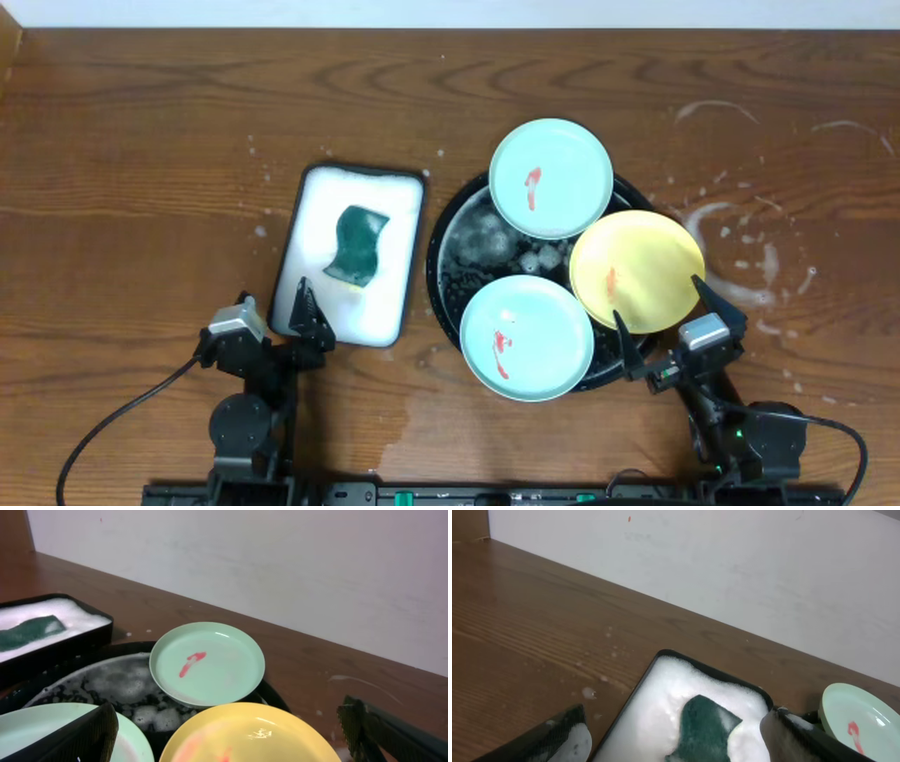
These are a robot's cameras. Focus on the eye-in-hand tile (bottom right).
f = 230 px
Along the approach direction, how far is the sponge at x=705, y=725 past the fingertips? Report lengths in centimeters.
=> 12.8 cm forward.
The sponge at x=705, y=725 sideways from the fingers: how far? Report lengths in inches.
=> Looks like 1.3 in right.
